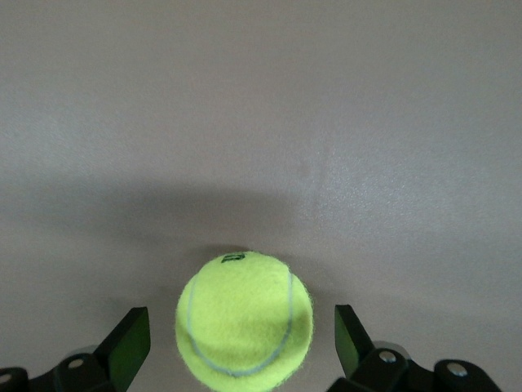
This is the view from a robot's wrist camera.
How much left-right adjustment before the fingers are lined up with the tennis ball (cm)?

0.2 centimeters right

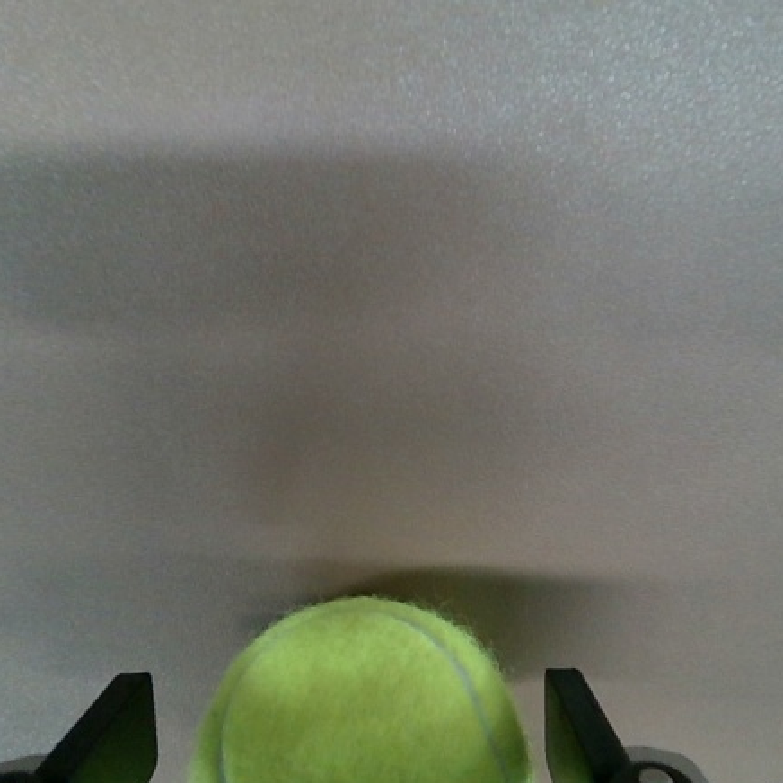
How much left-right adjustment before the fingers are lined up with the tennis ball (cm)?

0.5 centimeters right

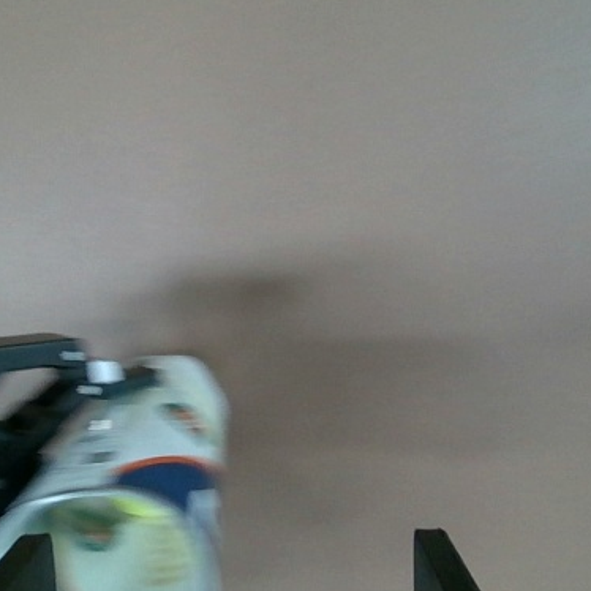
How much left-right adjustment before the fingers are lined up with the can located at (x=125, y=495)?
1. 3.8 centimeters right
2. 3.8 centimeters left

2

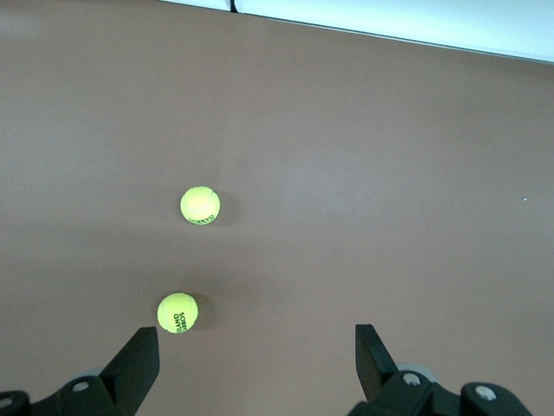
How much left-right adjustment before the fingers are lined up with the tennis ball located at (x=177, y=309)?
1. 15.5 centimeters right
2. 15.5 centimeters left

2

